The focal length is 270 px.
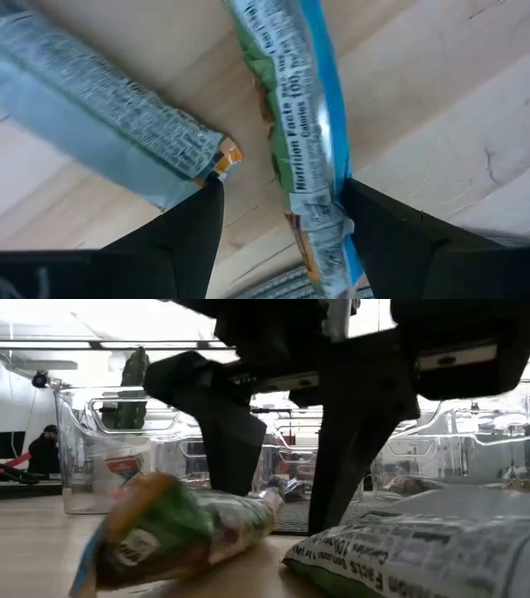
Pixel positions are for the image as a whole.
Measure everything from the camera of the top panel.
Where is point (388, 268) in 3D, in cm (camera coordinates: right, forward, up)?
(3.6, 7.6, -3.4)

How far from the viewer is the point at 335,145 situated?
0.282 feet

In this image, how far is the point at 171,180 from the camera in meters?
0.084

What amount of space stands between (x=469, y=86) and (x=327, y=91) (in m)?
0.067

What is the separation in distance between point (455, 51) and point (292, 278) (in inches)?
4.41

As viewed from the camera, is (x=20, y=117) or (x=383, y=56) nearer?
(x=20, y=117)

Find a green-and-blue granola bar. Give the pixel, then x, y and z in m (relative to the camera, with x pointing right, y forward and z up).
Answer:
(301, 124), at (0.012, 0.082, 0.006)

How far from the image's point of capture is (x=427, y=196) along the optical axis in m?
0.113

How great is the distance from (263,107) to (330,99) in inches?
0.84

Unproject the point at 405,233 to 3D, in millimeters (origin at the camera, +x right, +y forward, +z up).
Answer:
(36, 68, -22)

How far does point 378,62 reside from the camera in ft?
0.332

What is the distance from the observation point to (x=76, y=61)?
0.074 m

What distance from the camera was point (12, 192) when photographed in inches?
4.05

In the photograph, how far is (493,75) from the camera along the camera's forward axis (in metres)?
0.105

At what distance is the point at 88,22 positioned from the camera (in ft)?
0.304

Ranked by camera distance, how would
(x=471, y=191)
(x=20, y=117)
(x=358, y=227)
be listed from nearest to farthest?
(x=20, y=117)
(x=358, y=227)
(x=471, y=191)

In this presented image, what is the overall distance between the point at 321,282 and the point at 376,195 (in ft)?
0.127

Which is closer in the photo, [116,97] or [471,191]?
[116,97]
